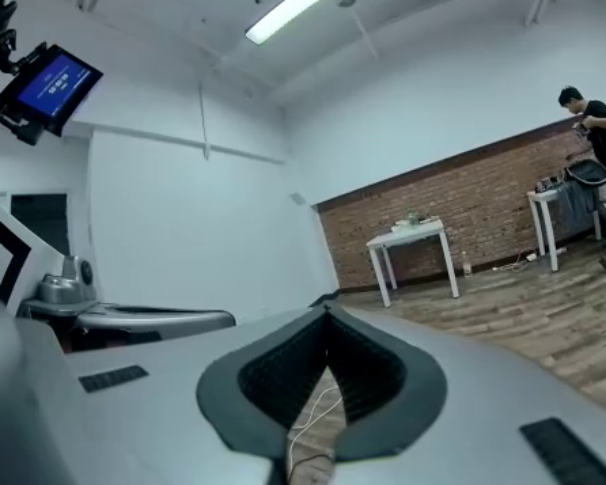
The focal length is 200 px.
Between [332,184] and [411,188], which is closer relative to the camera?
[411,188]

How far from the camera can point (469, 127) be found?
1.568m

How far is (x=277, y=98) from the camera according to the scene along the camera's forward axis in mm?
2619

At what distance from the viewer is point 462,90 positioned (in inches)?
58.52

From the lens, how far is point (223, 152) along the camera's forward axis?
201.8 cm

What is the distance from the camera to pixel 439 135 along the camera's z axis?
5.837ft

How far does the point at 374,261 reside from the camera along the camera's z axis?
6.958 ft

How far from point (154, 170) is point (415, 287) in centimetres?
296.2

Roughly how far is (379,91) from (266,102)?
5.436 ft

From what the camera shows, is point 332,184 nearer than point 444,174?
No

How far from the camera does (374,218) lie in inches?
101.05

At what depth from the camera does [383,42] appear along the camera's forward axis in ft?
5.571

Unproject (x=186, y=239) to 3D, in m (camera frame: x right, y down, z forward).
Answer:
(-0.966, 0.000, 1.634)

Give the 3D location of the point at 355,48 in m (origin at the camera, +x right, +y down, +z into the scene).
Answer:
(0.593, -2.401, 1.804)

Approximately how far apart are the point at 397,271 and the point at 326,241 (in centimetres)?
109.3

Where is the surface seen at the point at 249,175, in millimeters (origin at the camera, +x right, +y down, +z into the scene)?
(-634, -753, 2274)

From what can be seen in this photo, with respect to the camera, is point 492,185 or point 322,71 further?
point 322,71

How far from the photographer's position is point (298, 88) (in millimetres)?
2487

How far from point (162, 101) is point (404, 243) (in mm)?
3060

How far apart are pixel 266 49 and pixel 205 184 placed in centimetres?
179.5

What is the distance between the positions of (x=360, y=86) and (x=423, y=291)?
8.957ft
